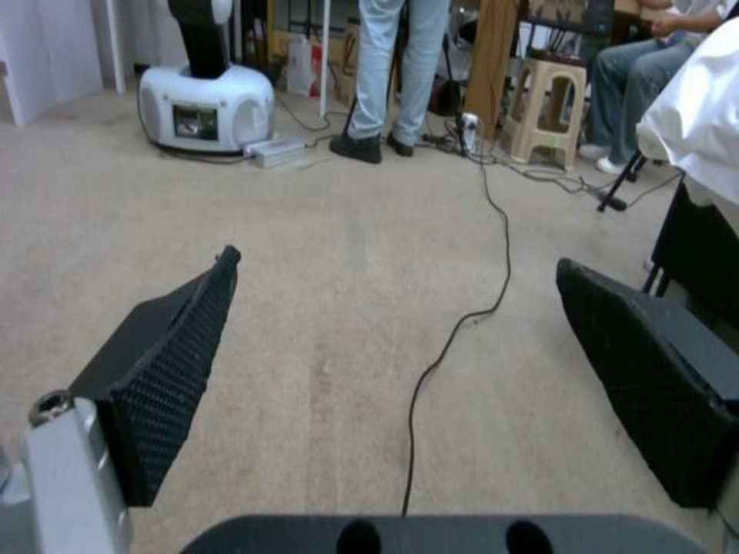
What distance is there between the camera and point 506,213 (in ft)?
4.89

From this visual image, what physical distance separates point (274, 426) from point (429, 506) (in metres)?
0.26

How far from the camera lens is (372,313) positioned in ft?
2.88

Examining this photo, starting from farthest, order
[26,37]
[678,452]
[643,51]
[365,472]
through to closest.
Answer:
[643,51] > [26,37] > [365,472] > [678,452]

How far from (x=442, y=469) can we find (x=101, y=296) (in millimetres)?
752

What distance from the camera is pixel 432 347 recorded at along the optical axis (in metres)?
0.81

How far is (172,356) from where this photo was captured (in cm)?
8.8

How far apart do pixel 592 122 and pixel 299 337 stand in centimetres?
239.4

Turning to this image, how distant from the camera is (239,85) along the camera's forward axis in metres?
1.50

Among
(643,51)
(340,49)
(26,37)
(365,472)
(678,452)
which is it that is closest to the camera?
(678,452)

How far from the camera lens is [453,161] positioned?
1965mm

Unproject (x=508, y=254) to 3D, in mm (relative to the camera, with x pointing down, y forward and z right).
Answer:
(-67, 1207, 445)

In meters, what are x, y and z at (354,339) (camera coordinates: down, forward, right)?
(0.091, 0.796, -0.033)

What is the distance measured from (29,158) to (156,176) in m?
0.45

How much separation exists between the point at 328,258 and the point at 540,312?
572 millimetres

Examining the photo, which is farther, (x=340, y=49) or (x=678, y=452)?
(x=340, y=49)

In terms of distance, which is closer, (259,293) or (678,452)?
(678,452)

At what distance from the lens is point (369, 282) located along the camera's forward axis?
0.97 m

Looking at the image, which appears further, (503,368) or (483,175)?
(483,175)

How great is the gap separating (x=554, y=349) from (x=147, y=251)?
1014 millimetres

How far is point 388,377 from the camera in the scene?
2.380 ft

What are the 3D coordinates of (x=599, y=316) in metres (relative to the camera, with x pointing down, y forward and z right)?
(0.007, 0.102, 0.063)

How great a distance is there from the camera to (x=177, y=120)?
1.45 meters
